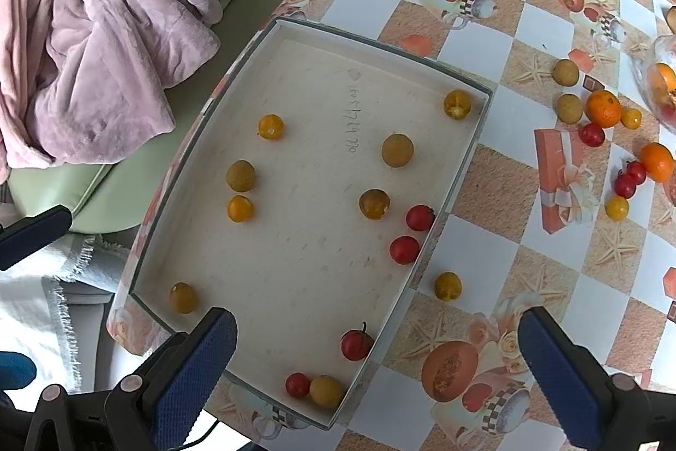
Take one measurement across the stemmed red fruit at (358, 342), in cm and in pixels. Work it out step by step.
Real size: about 2.5 cm
Edges: (341, 352), (371, 336)
Apparent size = sqrt((371 - 341)^2 + (352 - 336)^2) = 34 px
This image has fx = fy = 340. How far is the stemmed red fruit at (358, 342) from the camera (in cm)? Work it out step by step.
Depth = focal length * real size / apparent size = 340 * 2.5 / 34 = 25.0 cm
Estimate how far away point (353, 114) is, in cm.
27.7
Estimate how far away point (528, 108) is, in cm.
27.5
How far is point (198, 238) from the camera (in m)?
0.270
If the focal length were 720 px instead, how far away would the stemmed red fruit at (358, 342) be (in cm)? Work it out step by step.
Depth = focal length * real size / apparent size = 720 * 2.5 / 34 = 52.9 cm
